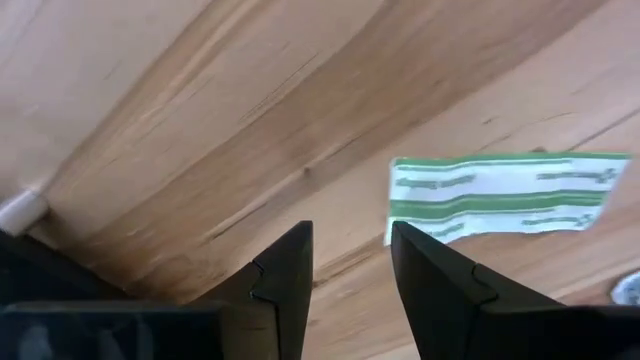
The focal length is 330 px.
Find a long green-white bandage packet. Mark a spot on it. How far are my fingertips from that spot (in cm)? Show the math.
Where the fingertips would meet: pixel (352, 239), depth ≈ 11.0 cm
Long green-white bandage packet: pixel (530, 193), depth ≈ 12.4 cm
Forward = object depth − fingertip depth = 12.4 − 11.0 = 1.4 cm
Right of the fingertips ≈ 7.0 cm
Down from the fingertips ≈ -1.5 cm
Straight-line distance = √(forward² + right² + down²) = √(1.4² + 7.0² + (-1.5)²) = 7.3 cm
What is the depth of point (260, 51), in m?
0.093
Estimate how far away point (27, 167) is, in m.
0.110
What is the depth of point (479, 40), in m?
0.094
